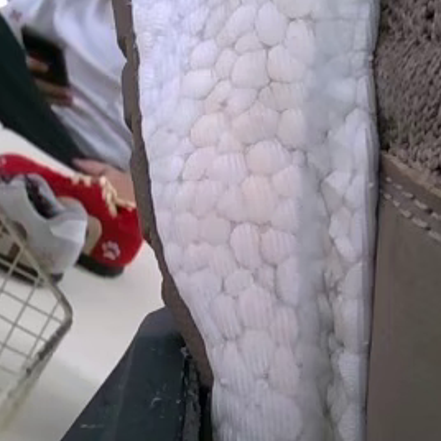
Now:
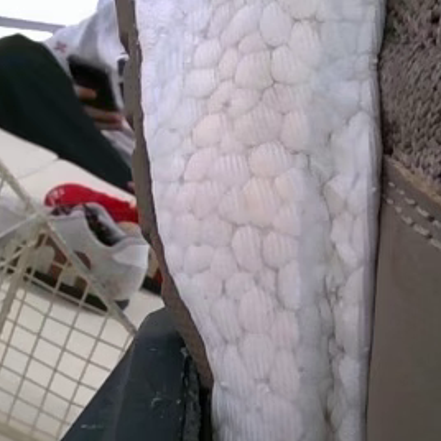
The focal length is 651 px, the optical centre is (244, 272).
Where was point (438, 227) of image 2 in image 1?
moved
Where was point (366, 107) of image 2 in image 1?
moved
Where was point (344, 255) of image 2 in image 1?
moved
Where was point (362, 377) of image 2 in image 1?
moved
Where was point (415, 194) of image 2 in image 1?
moved
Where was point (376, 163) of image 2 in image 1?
moved
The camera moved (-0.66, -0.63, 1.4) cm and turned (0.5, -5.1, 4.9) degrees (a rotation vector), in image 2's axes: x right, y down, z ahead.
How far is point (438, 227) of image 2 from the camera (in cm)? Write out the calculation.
Match in image 1: it moved, so can't triangulate
Depth by eye ≈ 5.8 cm
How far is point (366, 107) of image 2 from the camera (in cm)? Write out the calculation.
Match in image 1: it moved, so can't triangulate
Depth by eye ≈ 6.1 cm
